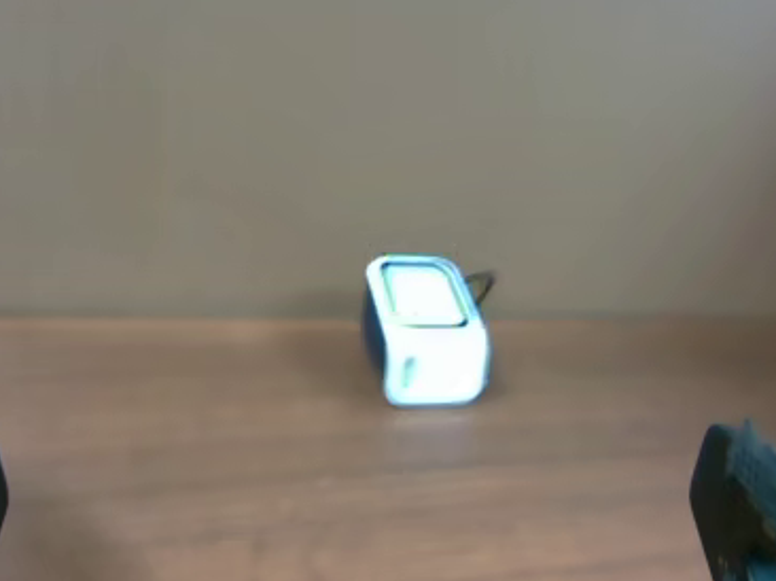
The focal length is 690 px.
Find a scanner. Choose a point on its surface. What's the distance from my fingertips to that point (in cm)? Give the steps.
Where the fingertips would meet: at (343, 463), depth ≈ 9.5 cm
Scanner: at (427, 331), depth ≈ 58.2 cm
Ahead = object depth − fingertip depth = 58.2 − 9.5 = 48.7 cm
Right of the fingertips ≈ 6.6 cm
Down from the fingertips ≈ 6.1 cm
Straight-line distance = √(ahead² + right² + down²) = √(48.7² + 6.6² + 6.1²) = 49.5 cm
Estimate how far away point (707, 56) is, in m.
0.709
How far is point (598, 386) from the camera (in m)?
0.655
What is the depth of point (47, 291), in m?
0.646
